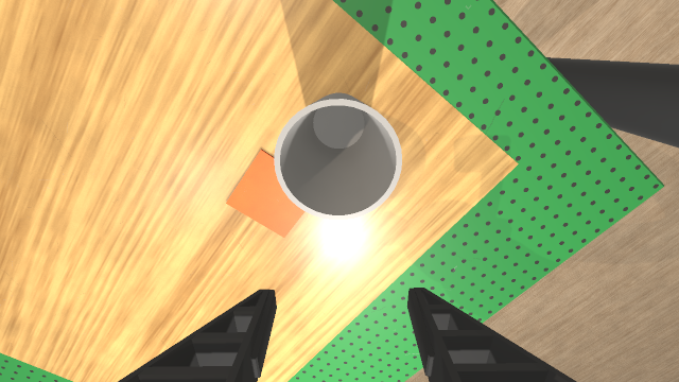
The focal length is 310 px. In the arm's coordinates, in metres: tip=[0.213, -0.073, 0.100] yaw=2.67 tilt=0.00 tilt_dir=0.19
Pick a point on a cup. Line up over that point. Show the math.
Cup: at (337, 158)
Where the gripper would land: (340, 148)
Error right in the picture ≈ -0.002 m
Error up in the picture ≈ -0.002 m
Picture right, in the arm's axes = (cos(yaw), sin(yaw)) = (cos(2.67), sin(2.67)) = (-0.891, 0.454)
Picture up, in the arm's axes = (-sin(yaw), cos(yaw)) = (-0.454, -0.891)
Move = error right × picture right + error up × picture up = -0.002 × (-0.891, 0.454) + (-0.002) × (-0.454, -0.891) = (0.003, 0.001) m
Target = tip + move = (0.213, -0.073) + (0.003, 0.001) = (0.216, -0.072) m
Distance to move = √(0.003² + 0.001²) = 0.003 m
Already lined up (within 0.02 m)? 0.003 < 0.02, so yes
